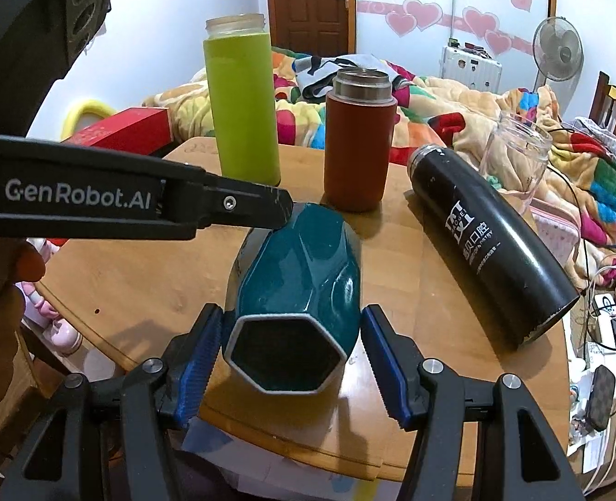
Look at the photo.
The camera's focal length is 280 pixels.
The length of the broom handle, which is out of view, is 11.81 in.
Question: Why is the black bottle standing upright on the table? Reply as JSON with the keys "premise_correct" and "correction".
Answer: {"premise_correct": false, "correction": "The black bottle is lying on its side, not standing upright."}

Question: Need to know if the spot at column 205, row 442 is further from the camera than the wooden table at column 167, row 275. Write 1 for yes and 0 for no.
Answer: 1

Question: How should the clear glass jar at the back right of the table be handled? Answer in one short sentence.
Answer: Grip it gently and set it down softly, because glass can break.

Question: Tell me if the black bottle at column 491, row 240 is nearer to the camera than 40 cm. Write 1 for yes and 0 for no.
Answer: 1

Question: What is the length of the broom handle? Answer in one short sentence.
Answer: The broom handle is 11.81 in long.

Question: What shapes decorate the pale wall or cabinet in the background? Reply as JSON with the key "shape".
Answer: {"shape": "pink hearts"}

